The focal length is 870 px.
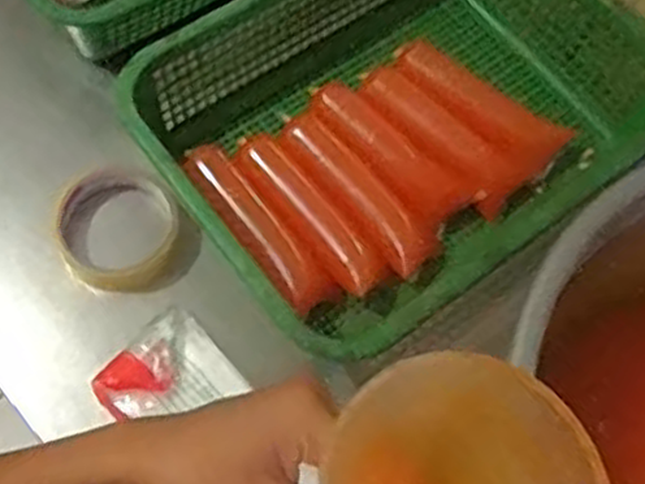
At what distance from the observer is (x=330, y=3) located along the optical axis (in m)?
0.671

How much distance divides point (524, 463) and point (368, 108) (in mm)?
373

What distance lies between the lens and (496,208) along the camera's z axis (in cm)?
63.9

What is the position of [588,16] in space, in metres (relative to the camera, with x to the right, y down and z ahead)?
(0.201, -0.172, 0.669)

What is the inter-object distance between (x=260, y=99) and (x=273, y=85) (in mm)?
15

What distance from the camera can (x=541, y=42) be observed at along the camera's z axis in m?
0.698

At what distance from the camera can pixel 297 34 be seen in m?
0.670

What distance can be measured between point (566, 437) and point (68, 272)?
39.6cm

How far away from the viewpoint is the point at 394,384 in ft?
1.008

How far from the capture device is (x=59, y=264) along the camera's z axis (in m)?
0.603

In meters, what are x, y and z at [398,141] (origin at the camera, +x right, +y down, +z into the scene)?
(0.054, -0.073, 0.629)

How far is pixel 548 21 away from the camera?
687 millimetres

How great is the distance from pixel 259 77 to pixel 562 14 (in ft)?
0.784

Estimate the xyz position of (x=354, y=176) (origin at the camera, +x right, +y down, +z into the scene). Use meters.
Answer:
(0.022, -0.047, 0.617)

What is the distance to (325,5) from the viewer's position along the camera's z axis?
66.9 centimetres

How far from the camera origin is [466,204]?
63.0cm
